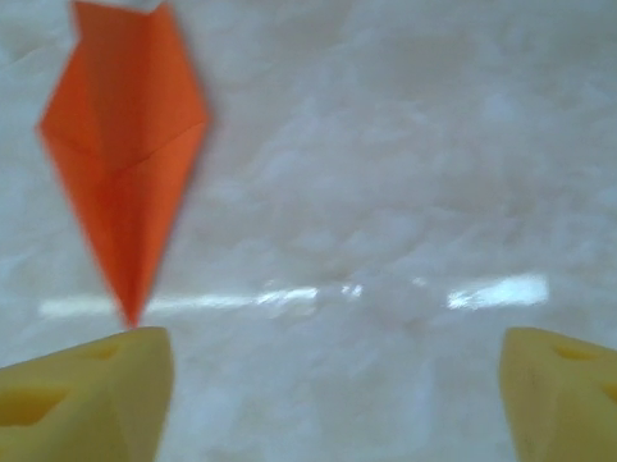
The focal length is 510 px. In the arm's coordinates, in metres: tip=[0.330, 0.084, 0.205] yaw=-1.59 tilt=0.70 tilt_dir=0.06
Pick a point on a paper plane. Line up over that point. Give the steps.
Paper plane: pixel (124, 146)
Going straight down, the gripper lands at: (357, 310)
Gap right in the picture ~ -0.140 m
Gap up in the picture ~ 0.096 m
Picture right, in the arm's axes = (cos(yaw), sin(yaw)) = (cos(-1.59), sin(-1.59)) = (-0.019, -1.000)
Picture up, in the arm's axes = (-sin(yaw), cos(yaw)) = (1.000, -0.019)
Move = gap right * picture right + gap up * picture up = -0.140 * (-0.019, -1.000) + 0.096 * (1.000, -0.019) = (0.099, 0.138) m
Target = tip + move = (0.330, 0.084) + (0.099, 0.138) = (0.429, 0.222) m
Length of the move = sqrt(0.099**2 + 0.138**2) = 0.170 m
Lined up already (within 0.02 m)? 0.170 >= 0.02, so no
